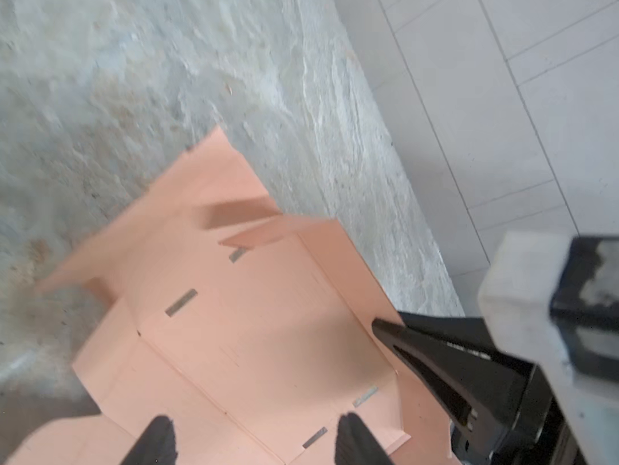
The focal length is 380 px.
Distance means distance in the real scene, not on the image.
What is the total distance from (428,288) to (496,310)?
45.9 centimetres

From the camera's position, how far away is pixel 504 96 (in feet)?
2.006

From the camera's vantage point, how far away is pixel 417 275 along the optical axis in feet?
1.837

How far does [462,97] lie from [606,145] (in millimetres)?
191

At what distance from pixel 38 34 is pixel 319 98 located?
1.071 feet

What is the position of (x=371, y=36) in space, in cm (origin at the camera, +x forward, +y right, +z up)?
(67.0, 10.2, 31.6)

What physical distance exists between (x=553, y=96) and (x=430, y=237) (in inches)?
9.71

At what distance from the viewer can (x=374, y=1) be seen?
65.2 cm

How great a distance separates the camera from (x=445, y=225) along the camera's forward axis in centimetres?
70.3

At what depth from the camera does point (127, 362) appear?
0.201 metres

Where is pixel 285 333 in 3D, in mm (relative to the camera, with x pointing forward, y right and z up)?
(235, -16, -57)

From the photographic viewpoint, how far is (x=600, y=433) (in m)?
0.149

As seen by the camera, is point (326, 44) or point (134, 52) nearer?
point (134, 52)

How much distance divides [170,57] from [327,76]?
0.262m

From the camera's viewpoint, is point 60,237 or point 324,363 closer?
point 60,237

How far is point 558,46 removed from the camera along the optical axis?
0.567 m

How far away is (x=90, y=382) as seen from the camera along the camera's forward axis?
7.09 inches

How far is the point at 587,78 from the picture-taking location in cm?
56.3

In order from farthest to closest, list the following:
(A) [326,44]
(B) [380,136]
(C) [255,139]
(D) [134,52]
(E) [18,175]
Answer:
(B) [380,136] → (A) [326,44] → (C) [255,139] → (D) [134,52] → (E) [18,175]

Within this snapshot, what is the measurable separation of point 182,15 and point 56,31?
126 mm

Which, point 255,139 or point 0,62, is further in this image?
point 255,139

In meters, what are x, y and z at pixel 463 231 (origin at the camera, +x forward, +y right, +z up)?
(0.692, 0.252, 0.003)

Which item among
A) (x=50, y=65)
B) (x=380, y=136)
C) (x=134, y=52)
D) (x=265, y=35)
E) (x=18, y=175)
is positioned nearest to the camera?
(x=18, y=175)
